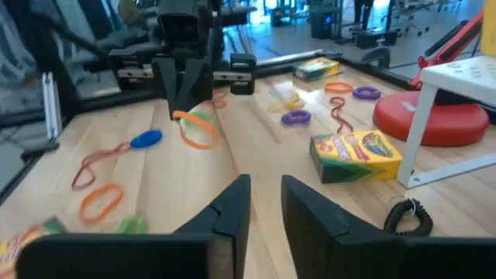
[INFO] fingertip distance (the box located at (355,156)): 23.1 cm.
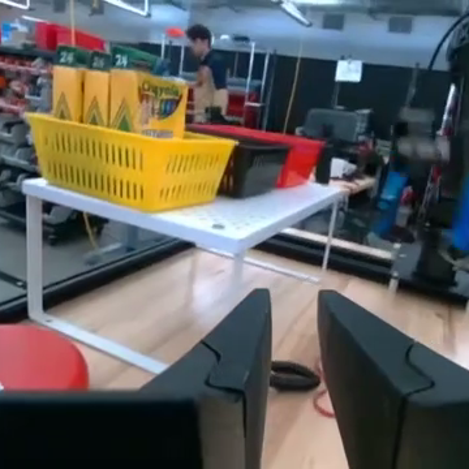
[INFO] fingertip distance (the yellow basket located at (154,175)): 23.2 cm.
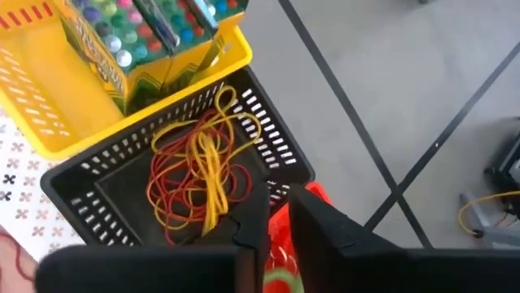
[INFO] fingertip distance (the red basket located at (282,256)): 15.7 cm.
